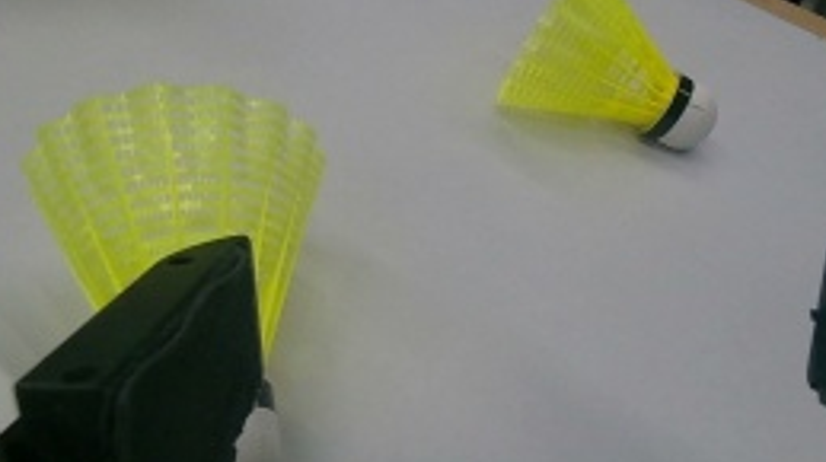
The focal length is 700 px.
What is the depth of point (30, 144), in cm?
20.4
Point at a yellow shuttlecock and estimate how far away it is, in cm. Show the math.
Location: (177, 167)
Edge pixels: (28, 159), (301, 235)
Apparent size = √((301 − 28)² + (235 − 159)²) = 283 px
Real size ≈ 5.7 cm
Distance = focal length × real size / apparent size = 700 × 5.7 / 283 = 14.1 cm
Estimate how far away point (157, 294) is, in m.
0.078
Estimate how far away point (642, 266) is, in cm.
22.3
